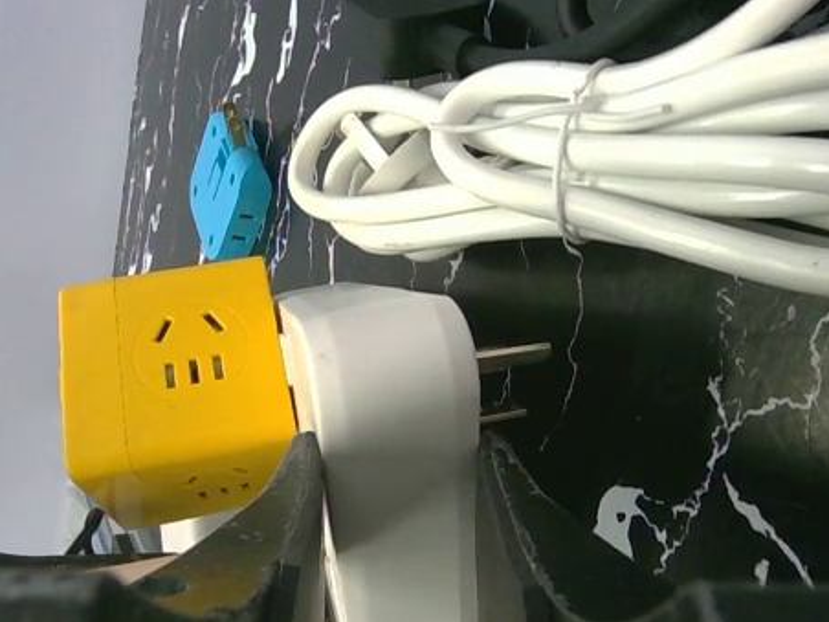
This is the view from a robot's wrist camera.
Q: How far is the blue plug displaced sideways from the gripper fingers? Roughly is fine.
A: 82 mm left, roughly.
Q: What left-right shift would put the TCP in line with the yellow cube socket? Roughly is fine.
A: Looks like 58 mm left.
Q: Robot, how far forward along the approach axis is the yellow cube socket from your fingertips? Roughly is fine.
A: Something like 24 mm.
